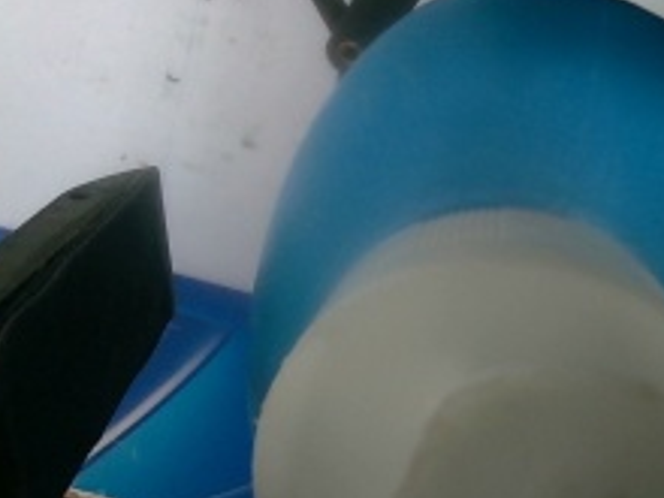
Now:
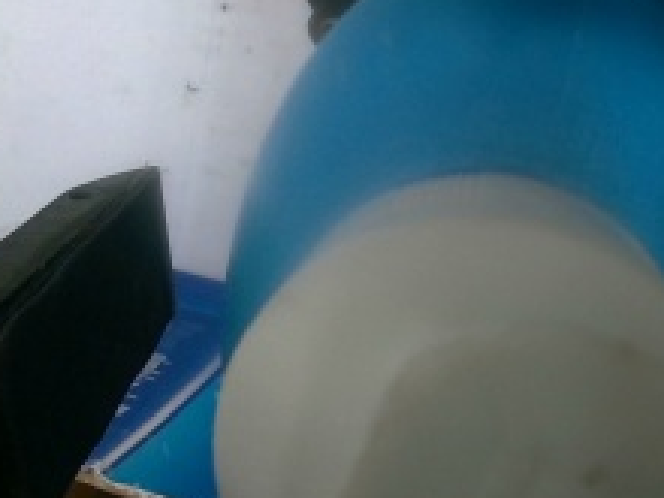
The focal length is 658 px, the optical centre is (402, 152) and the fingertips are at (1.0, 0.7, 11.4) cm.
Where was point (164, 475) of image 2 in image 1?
[132, 483]
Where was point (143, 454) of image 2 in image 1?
[112, 458]
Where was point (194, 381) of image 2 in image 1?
[170, 381]
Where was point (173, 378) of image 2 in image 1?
[152, 377]
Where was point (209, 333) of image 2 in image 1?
[187, 332]
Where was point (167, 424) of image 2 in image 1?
[137, 431]
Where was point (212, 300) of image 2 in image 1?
[190, 299]
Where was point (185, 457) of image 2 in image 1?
[156, 463]
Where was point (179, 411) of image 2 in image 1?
[150, 418]
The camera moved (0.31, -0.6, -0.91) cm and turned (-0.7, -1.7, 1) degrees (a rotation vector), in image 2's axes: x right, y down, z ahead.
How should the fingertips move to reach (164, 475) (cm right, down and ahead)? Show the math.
Same point in image 1: (132, 483)
Lens distortion: small
Corrected for the turn = (132, 483) rotated by (0.7, 1.7, -1) degrees = (162, 474)
Parallax in x = 162 - 164 = -2 px, too small to triangulate
Estimated depth ≈ 21.8 cm
Right of the camera ≈ -8.0 cm
Down from the camera ≈ 10.8 cm
Offset = (right, down, depth) - fingertips = (-8.0, 10.8, 21.8) - (1.0, 0.7, 11.4) = (-9.0, 10.1, 10.4) cm
Between the fingers? no
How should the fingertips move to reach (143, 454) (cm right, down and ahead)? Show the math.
Same point in image 1: (112, 458)
Lens distortion: small
Corrected for the turn = (112, 458) rotated by (0.7, 1.7, -1) degrees = (142, 449)
Parallax in y = 449 - 454 = -5 px, too small to triangulate
Estimated depth ≈ 22.3 cm
Right of the camera = (x - centre x) * depth / focal length = (143 - 402) * 22.3 / 658 = -8.8 cm
Down from the camera = (y - centre y) * depth / focal length = (454 - 152) * 22.3 / 658 = 10.2 cm
Offset = (right, down, depth) - fingertips = (-8.8, 10.2, 22.3) - (1.0, 0.7, 11.4) = (-9.8, 9.5, 10.9) cm
Between the fingers? no
